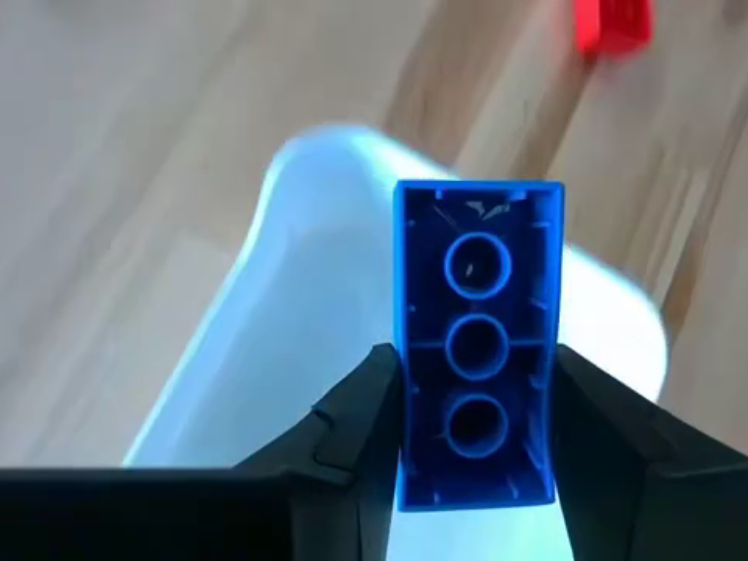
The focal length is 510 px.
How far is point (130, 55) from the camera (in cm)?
20.5
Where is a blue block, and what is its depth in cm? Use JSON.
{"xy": [479, 228], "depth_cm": 10.2}
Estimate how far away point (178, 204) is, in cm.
20.6
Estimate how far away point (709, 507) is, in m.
0.049
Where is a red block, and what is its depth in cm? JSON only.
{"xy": [614, 30], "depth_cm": 24.7}
